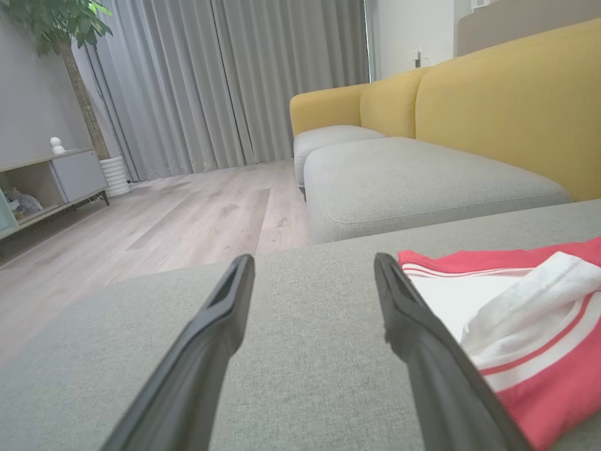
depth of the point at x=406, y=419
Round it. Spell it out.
eighteen centimetres
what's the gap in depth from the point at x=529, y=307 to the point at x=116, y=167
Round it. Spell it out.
two hundred seventy centimetres
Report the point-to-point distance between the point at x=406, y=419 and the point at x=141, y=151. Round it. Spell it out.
three hundred ninety-nine centimetres
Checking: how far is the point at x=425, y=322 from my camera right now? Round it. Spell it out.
seven centimetres
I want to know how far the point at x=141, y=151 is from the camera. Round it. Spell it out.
three hundred fifty-six centimetres
